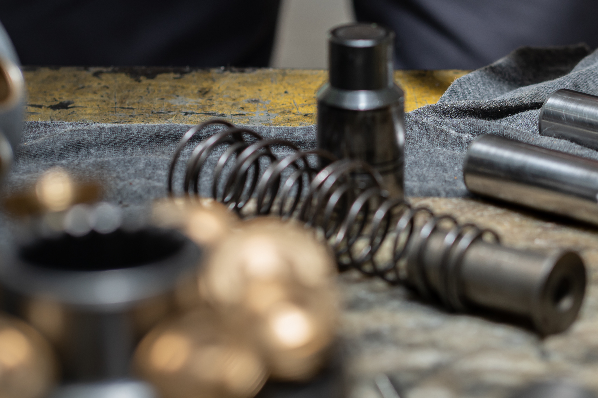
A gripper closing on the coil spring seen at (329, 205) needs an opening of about 0.03 metres.
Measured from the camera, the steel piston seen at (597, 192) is 0.57 metres away.
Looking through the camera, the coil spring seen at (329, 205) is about 0.55 metres away.
